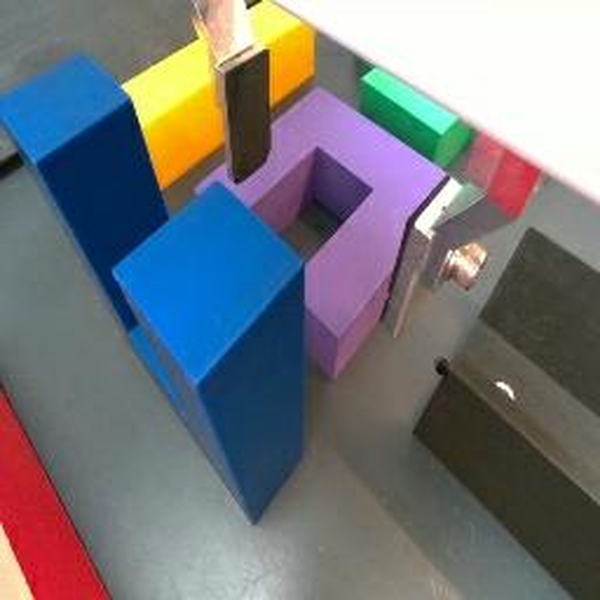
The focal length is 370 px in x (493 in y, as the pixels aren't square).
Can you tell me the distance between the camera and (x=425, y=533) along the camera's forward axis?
0.15m

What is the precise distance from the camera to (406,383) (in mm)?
176

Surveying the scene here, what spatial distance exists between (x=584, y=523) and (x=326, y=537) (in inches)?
3.40

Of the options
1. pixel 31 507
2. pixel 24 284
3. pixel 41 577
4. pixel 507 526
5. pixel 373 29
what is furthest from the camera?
pixel 24 284

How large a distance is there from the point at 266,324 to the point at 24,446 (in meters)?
0.14

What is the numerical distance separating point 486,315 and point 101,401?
189mm

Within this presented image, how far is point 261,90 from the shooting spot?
5.16 inches

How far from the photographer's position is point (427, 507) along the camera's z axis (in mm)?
151

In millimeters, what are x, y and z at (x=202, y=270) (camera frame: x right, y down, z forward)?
(-19, -5, 79)

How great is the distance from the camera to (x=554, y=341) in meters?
0.17

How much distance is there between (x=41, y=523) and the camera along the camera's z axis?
12.2 cm

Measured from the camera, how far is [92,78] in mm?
112

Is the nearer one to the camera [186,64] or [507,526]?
[507,526]

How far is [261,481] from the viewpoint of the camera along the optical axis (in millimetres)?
128

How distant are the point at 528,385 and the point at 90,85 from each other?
0.20 meters

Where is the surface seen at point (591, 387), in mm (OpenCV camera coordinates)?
(132, 28, 160)

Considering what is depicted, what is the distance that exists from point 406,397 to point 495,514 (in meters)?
0.05

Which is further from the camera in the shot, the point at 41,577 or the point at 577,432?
the point at 577,432

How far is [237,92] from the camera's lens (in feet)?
0.41

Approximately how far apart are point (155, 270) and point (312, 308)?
0.09m

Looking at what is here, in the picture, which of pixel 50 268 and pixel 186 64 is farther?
pixel 186 64

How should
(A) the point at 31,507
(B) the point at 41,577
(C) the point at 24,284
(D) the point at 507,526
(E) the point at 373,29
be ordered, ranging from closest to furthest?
(E) the point at 373,29 < (B) the point at 41,577 < (A) the point at 31,507 < (D) the point at 507,526 < (C) the point at 24,284

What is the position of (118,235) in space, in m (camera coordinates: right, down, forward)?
(-0.060, -0.017, 0.126)
